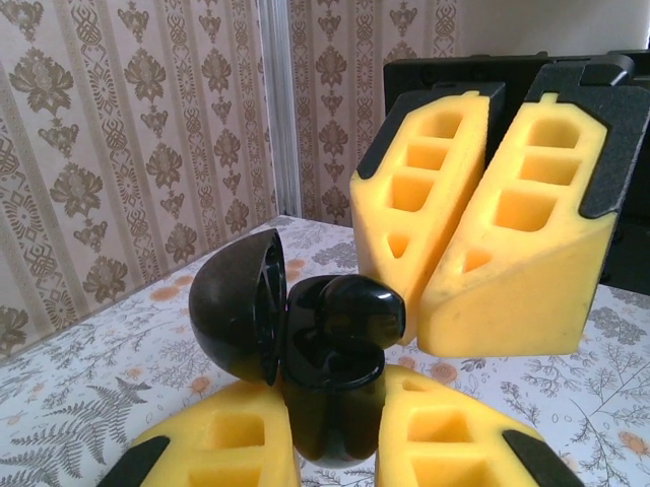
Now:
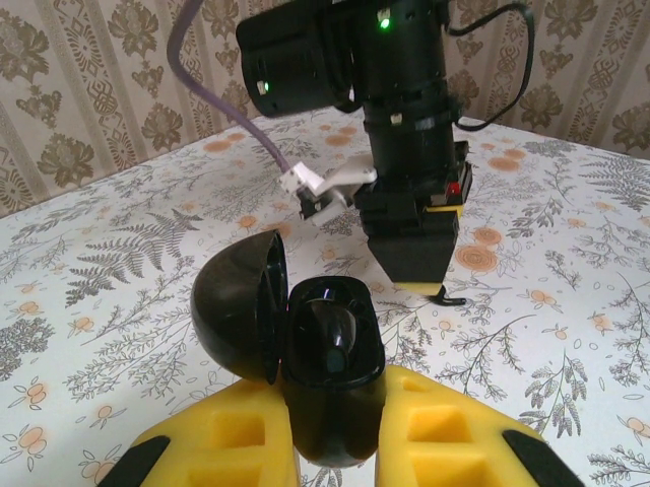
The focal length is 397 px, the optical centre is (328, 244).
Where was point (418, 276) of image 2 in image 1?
hidden
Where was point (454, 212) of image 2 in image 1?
hidden
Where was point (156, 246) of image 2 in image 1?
[98, 429]
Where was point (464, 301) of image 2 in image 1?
hidden
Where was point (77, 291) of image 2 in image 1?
out of view
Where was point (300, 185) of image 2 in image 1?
hidden
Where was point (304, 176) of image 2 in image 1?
hidden
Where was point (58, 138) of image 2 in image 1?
out of view
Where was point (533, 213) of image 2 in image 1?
hidden
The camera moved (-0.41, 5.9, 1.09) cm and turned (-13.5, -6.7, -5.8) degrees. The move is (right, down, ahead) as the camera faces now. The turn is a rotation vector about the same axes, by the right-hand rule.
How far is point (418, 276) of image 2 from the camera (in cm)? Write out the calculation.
In image 1: hidden, so can't triangulate
Depth by eye ≈ 27.9 cm
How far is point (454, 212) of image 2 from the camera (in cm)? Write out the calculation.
In image 1: hidden, so can't triangulate
Depth by eye ≈ 26.0 cm
